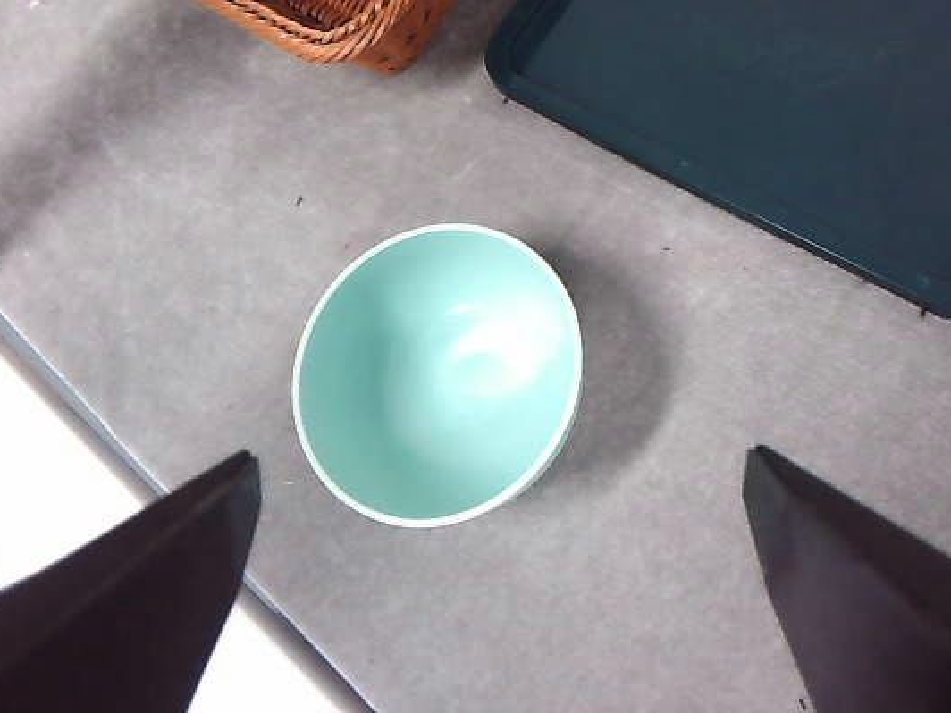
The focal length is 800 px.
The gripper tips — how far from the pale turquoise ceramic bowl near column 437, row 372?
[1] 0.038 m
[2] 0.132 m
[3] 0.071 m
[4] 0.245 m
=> 4
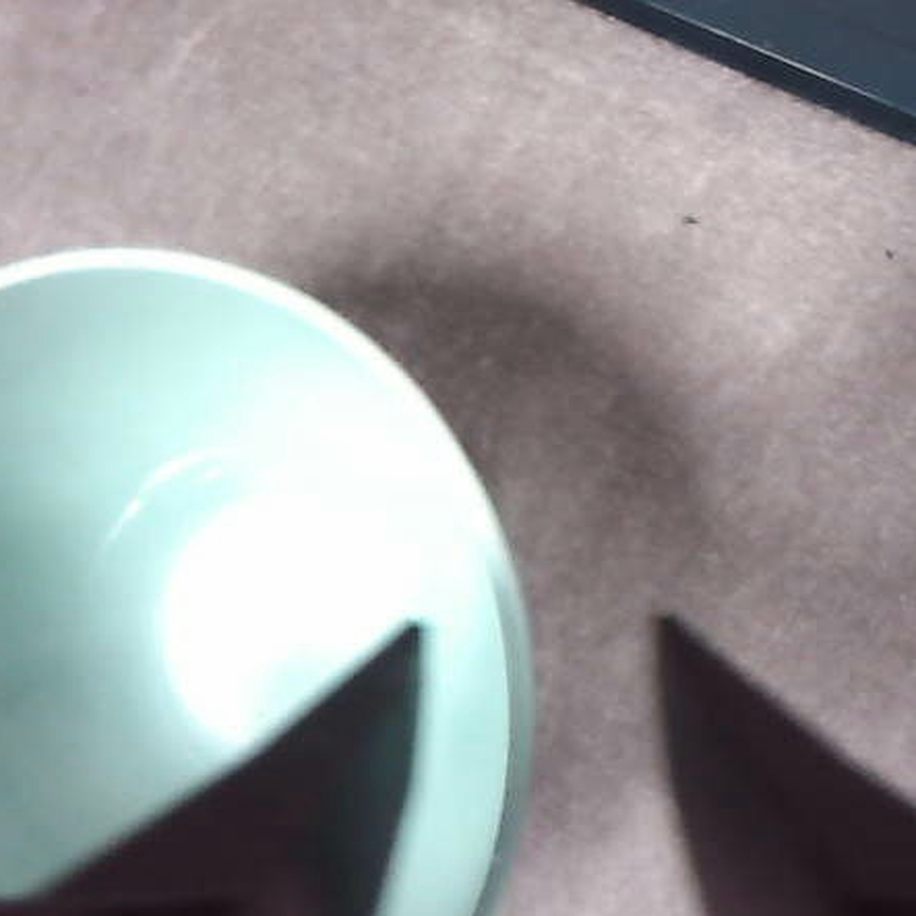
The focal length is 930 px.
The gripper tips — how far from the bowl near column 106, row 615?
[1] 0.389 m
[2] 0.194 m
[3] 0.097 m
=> 3
